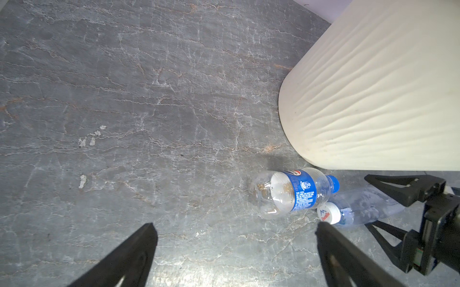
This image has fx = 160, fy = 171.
pos of the bottle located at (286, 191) relative to cam, x right, y down, z forward, in cm
[7.3, 6.4, 22.1]

